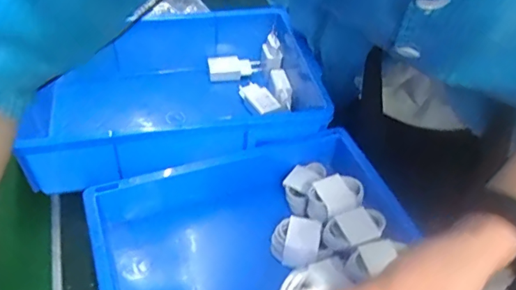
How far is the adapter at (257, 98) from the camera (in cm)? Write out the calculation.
Edge pixels: (240, 85), (269, 112)
True span ≈ 5.7 cm
Apparent span = sqrt((269 - 240)^2 + (112 - 85)^2) = 40 px
Focal length ≈ 480 px
Distance from the camera = focal length * true span / apparent span = 480 * 5.7 / 40 = 68.4 cm
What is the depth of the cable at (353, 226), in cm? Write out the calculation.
Edge pixels: (322, 239), (383, 217)
True span ≈ 6.9 cm
Apparent span = sqrt((383 - 322)^2 + (239 - 217)^2) = 65 px
Distance from the camera = focal length * true span / apparent span = 480 * 6.9 / 65 = 51.0 cm
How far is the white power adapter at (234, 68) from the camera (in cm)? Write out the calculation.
Edge pixels: (208, 68), (260, 64)
True span ≈ 8.1 cm
Apparent span = sqrt((260 - 208)^2 + (68 - 64)^2) = 52 px
Distance from the camera = focal length * true span / apparent span = 480 * 8.1 / 52 = 74.8 cm
